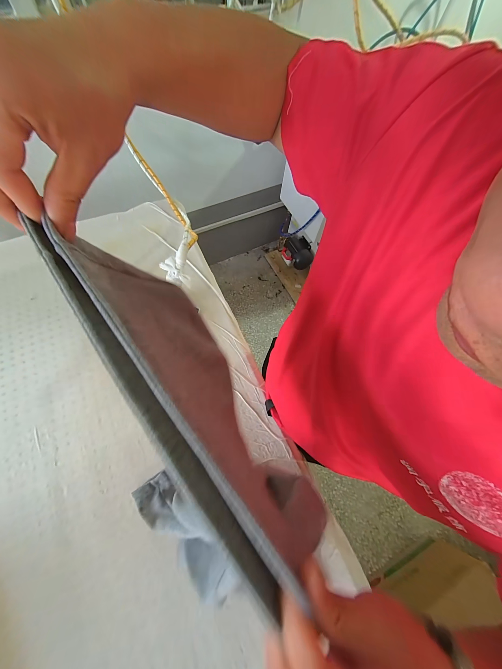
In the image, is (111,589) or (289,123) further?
(111,589)

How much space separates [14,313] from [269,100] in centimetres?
83.5

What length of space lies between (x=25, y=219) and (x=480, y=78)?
33.7cm

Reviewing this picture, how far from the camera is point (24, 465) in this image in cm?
52.1

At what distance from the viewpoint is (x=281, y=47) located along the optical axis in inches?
9.67

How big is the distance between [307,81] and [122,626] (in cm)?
87.0

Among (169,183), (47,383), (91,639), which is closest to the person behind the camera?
(91,639)

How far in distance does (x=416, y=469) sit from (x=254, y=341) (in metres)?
1.339

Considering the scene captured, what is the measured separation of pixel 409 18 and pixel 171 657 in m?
2.014

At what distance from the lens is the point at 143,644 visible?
42.0 cm

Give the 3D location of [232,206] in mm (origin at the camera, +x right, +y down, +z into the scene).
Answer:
(-103, -728, 1317)

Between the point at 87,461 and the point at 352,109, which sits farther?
the point at 87,461

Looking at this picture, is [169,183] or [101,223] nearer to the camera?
[101,223]

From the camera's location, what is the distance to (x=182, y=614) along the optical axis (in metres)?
0.440

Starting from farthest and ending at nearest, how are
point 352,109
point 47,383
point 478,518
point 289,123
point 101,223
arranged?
point 101,223
point 47,383
point 289,123
point 352,109
point 478,518

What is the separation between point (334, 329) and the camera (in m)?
0.264

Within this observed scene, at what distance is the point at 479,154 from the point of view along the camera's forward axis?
6.40 inches

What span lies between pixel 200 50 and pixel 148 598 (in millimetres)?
807

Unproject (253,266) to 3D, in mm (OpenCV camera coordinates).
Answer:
(17, -500, 1713)

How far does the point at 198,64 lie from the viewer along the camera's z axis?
0.210 m

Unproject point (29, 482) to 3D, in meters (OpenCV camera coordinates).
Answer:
(-0.485, 0.325, 0.507)

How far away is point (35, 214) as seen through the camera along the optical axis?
16.9cm

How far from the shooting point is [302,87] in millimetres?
240
